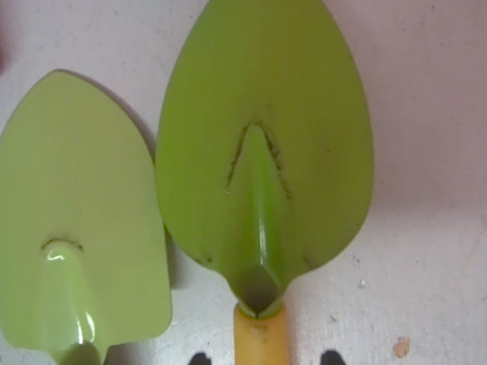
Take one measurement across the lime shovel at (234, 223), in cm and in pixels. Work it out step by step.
Physical span ~ 6.3 cm
Endpoints: (165, 221), (359, 227)
Span in the image = sqrt((359 - 165)**2 + (227 - 221)**2) = 194 px
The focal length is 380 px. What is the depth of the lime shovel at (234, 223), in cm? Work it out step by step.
Depth = focal length * physical span / span in the image = 380 * 6.3 / 194 = 12.3 cm
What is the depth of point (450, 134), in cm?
13.4
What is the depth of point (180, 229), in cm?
12.5
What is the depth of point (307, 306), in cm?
14.5
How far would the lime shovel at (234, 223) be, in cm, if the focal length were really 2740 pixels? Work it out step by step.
Depth = focal length * physical span / span in the image = 2740 * 6.3 / 194 = 89.0 cm
